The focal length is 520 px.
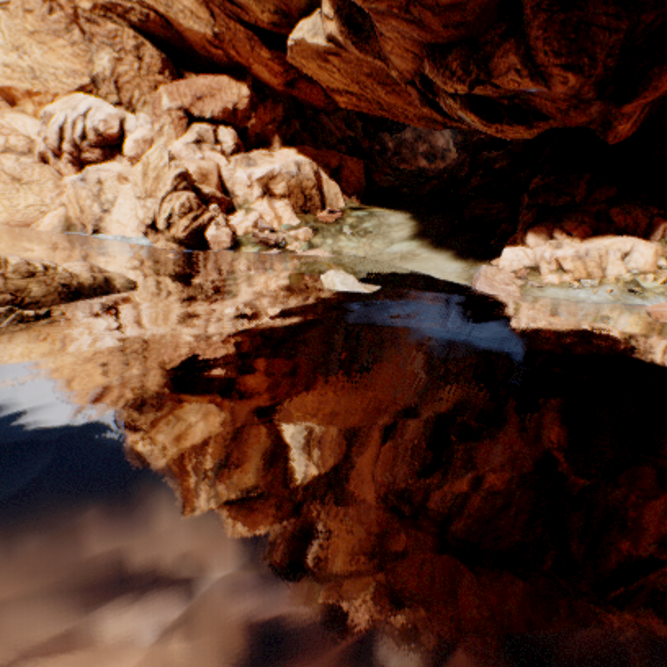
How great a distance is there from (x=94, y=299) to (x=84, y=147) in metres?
37.3

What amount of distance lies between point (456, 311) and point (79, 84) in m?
55.3

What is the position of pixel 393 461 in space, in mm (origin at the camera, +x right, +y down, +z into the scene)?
(1599, 3278, 13435)

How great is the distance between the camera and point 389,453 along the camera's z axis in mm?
13837

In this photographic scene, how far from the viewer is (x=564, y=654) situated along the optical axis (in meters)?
7.99

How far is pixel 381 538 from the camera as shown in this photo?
1059cm

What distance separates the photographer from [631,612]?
343 inches

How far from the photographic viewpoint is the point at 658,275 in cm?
3342

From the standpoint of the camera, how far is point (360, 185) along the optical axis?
60158mm

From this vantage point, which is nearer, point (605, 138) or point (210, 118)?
point (605, 138)

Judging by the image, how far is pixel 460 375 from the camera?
19.3 m

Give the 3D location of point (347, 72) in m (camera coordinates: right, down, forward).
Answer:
(1.38, -22.22, 43.99)

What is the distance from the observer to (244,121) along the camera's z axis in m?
57.2

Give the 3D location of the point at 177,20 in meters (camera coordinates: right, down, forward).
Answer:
(-15.66, -32.12, 54.58)

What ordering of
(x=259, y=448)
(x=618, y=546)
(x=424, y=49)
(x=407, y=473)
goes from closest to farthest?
(x=618, y=546)
(x=407, y=473)
(x=259, y=448)
(x=424, y=49)

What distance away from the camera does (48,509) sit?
11.8m

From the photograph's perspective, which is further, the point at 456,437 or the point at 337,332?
the point at 337,332

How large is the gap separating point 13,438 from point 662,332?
27.4m

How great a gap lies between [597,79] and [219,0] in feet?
109

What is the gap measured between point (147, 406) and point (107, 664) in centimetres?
907

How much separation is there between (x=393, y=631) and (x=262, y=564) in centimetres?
277

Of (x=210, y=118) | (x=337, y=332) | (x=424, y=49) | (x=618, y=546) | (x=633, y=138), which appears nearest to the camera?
(x=618, y=546)

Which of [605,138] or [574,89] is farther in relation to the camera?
[605,138]
